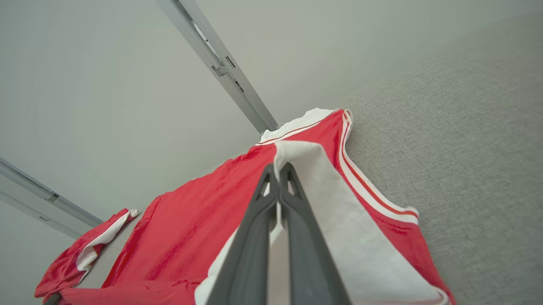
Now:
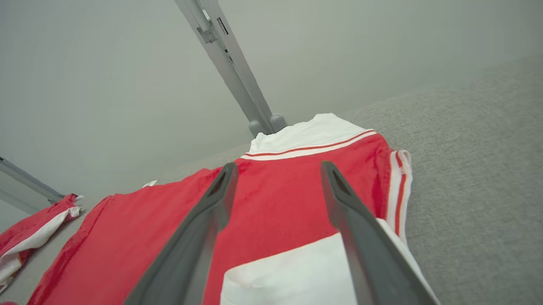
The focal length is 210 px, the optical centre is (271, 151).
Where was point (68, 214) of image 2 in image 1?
[129, 215]
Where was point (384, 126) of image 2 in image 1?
[348, 106]
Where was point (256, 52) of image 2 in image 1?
[258, 77]
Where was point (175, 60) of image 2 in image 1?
[197, 93]
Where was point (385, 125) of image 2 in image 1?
[349, 105]
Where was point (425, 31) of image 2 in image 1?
[389, 38]
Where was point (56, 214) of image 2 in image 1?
[117, 218]
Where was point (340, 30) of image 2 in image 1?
[319, 49]
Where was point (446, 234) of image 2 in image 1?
[375, 150]
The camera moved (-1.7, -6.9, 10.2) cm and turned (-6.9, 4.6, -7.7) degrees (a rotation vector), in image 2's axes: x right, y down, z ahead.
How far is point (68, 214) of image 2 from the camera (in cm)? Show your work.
In image 1: (129, 215)
Lens distortion: too large to triangulate
Depth ≈ 35.8 cm
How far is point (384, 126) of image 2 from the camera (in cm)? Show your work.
In image 1: (348, 106)
Lens distortion: small
With the camera's turn undone = (348, 106) rotated by (6.9, -4.6, 7.7) degrees = (338, 90)
Disparity in x = 338 − 384 = -46 px
Pixels from centre = 338 − 271 = 67 px
Depth = (focal length × move right − pixels from centre × move ahead) ÷ disparity = (210 × (-1.7) − 67 × 10.2) ÷ (-46) = (-357 − 683.4) ÷ (-46) = -1040.4 ÷ (-46) = 22.6 cm
